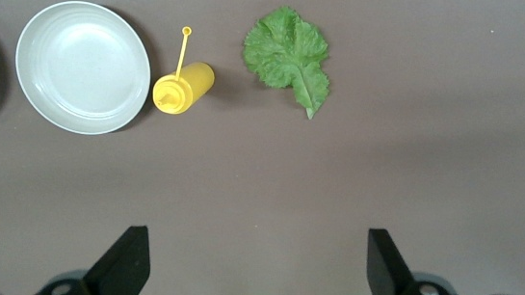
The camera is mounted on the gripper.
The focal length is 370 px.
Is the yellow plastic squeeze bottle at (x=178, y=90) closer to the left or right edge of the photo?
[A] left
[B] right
[A]
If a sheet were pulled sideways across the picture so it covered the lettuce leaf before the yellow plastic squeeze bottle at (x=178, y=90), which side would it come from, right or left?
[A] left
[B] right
[B]
